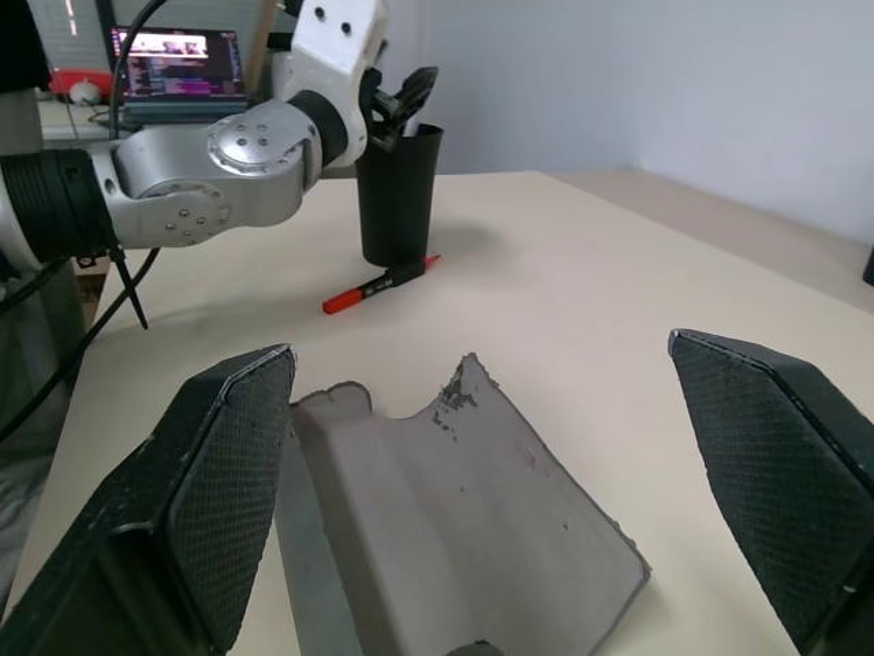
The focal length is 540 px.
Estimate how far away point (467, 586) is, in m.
0.20
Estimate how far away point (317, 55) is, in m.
0.33
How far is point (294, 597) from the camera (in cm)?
18.4
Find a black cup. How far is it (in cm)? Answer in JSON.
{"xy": [384, 219], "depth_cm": 46.2}
